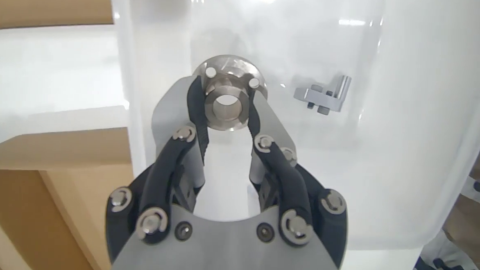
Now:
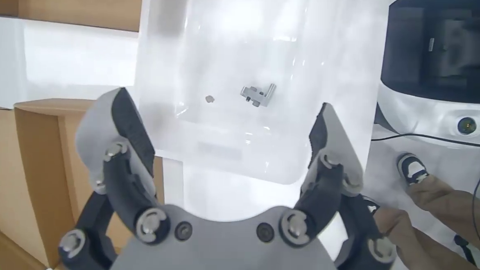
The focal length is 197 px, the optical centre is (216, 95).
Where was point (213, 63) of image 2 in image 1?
[245, 54]
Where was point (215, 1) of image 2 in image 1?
out of view
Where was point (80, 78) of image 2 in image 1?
[47, 102]
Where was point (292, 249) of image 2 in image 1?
on the gripper
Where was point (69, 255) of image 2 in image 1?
on the gripper
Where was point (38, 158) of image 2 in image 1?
[24, 216]
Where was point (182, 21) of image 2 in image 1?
out of view
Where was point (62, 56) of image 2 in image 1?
[12, 77]
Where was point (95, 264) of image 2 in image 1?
on the gripper
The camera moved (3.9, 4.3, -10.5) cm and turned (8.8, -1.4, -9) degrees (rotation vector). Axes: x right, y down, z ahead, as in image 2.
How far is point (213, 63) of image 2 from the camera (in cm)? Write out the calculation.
Match in image 1: (245, 54)
Lens distortion: small
Corrected for the turn = (245, 54) rotated by (-8.8, 1.4, 9) degrees = (253, 90)
Disparity in x = 253 - 213 = 40 px
Pixels from centre = 253 - 216 = 37 px
Depth = (focal length * move right - pixels from centre * move ahead) / disparity = (197 * 3.9 - 37 * (-10.5)) / 40 = (768.3 - (-388.5)) / 40 = 1156.8 / 40 = 28.9 cm
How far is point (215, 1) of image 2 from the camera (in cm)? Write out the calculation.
Match in image 1: out of view, so can't triangulate
Depth: about 27.7 cm
